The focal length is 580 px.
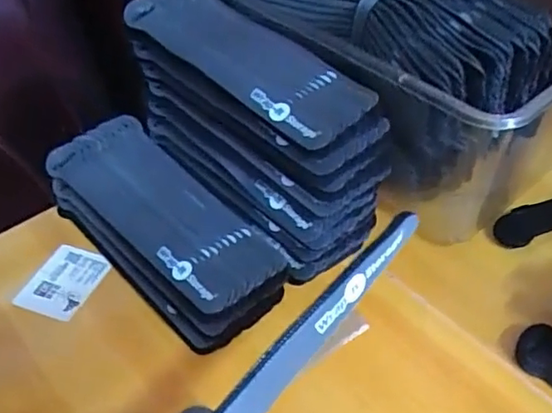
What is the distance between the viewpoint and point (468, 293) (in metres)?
0.404

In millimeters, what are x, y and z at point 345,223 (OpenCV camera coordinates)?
(48, 12, 396)

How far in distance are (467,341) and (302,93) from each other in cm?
19.9

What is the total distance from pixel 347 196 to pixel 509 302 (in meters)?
0.142

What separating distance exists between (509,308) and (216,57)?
10.72 inches

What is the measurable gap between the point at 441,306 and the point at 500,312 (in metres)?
0.042

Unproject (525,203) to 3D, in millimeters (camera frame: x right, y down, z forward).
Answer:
(199, -2, 446)

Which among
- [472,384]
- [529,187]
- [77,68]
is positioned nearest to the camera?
[472,384]

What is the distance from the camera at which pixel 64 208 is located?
0.486m

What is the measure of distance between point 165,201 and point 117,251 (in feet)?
0.165

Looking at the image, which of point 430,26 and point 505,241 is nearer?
point 430,26

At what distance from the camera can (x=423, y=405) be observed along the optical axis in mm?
346

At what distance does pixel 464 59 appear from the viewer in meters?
0.355

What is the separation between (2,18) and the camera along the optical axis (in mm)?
586

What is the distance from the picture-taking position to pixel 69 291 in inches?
17.09

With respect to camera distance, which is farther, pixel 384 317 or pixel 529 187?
pixel 529 187

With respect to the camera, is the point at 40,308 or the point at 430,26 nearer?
the point at 430,26

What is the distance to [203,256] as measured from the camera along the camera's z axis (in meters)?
0.383

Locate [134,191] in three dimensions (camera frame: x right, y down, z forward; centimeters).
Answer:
(-10.3, -1.0, 43.4)

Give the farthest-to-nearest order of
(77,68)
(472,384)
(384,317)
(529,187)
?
1. (77,68)
2. (529,187)
3. (384,317)
4. (472,384)

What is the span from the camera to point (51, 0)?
57.5 centimetres

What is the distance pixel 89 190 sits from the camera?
43.2 centimetres

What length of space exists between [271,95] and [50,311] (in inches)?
8.76
